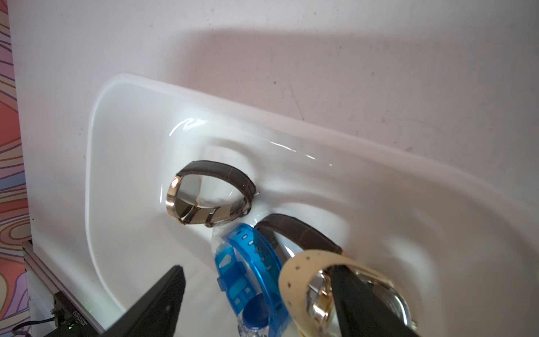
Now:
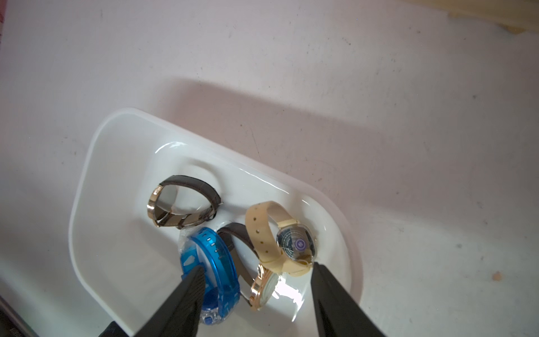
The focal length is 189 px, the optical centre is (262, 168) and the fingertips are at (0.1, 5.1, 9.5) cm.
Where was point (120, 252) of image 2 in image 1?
[148, 253]
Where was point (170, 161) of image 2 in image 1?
[189, 142]
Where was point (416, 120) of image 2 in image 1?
out of view
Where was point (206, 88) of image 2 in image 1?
[223, 37]
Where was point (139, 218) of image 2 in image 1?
[163, 213]
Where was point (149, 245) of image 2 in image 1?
[178, 243]
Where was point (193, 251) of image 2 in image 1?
[230, 249]
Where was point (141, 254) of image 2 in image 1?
[171, 253]
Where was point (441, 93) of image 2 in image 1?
out of view
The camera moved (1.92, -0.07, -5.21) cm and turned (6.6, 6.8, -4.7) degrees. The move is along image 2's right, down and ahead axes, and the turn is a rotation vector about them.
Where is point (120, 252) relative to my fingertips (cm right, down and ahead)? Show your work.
In image 1: (148, 253)
Lens distortion: small
Corrected for the turn = (148, 253) rotated by (-6.6, -6.8, 4.7) degrees = (97, 278)
Parallax in y = 278 - 252 = 26 px
Pixels from centre = 278 - 168 = 110 px
Depth = (focal length * move down - pixels from centre * move ahead) / parallax = (189 * (-0.07) - 110 * (-5.21)) / 26 = (-13.23 - (-573.1)) / 26 = 559.87 / 26 = 21.5 cm
Right of the camera ~ -16.2 cm
Down from the camera ~ 8.9 cm
Offset = (right, down, depth) - fingertips = (-16.2, 8.9, 21.5) - (0.1, 5.1, 9.5) = (-16.3, 3.8, 12.0) cm
If I closed now, would that point be between the fingertips? no
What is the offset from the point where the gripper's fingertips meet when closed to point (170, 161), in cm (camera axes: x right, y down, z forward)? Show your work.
In image 1: (189, 142)
Lens distortion: small
Corrected for the turn = (189, 142) rotated by (-6.6, -6.8, 4.7) degrees = (165, 156)
Parallax in x = 165 - 170 = -5 px, too small to triangulate
Depth by eye ~ 22.1 cm
Right of the camera = (x - centre x) * depth / focal length = (170 - 262) * 22.1 / 189 = -10.8 cm
Down from the camera = (y - centre y) * depth / focal length = (161 - 168) * 22.1 / 189 = -0.8 cm
Offset = (right, down, depth) - fingertips = (-10.8, -0.8, 22.1) - (0.1, 5.1, 9.5) = (-10.9, -5.9, 12.6) cm
If I closed now, would that point be between the fingertips? no
